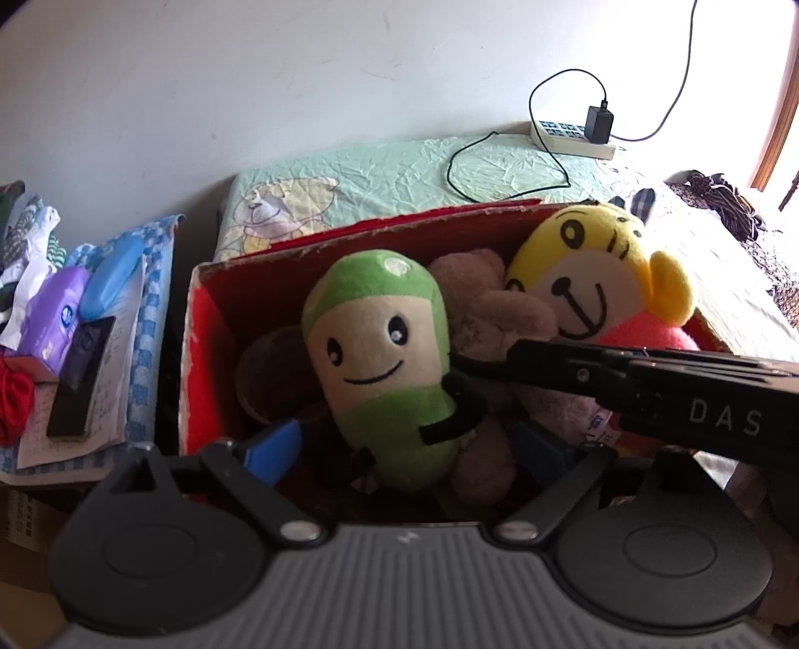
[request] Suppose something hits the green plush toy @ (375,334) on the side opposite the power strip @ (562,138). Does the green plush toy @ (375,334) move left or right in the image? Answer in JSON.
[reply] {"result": "right"}
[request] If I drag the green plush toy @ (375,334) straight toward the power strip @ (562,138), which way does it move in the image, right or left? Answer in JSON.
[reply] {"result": "right"}
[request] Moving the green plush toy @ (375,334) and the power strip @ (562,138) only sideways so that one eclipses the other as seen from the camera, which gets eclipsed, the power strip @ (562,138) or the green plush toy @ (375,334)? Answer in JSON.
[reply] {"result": "the power strip"}
